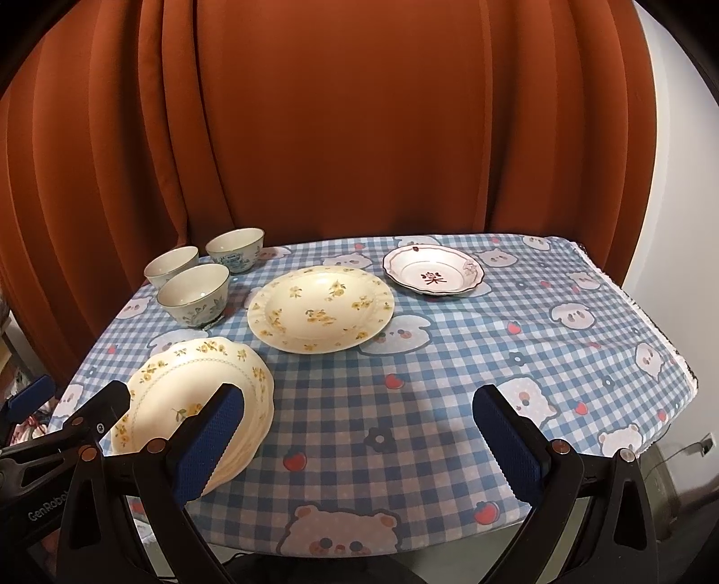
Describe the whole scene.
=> Several floral plates and a group of bowls sit on a table with a checked cloth. A rust-orange curtain hangs behind the table, and a pale wall is on the right. Dark gripper jaws with blue pads reach in from the bottom of the view.
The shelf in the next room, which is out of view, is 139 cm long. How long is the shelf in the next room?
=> The shelf in the next room is 139 cm long.
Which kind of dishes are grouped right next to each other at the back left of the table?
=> Three bowls or cups
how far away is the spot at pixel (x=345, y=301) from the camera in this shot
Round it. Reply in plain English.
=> 0.43 m.
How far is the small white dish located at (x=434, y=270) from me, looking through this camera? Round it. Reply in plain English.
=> It's roughly 0.50 m from the lens.
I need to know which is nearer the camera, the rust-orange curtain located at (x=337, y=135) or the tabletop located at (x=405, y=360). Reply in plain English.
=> The tabletop, I think.
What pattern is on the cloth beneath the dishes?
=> The cloth has a blue-and-white check with cartoon animals and small red fruit or heart shapes on it.
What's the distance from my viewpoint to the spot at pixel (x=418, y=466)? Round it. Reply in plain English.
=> Depth: 0.22 m.
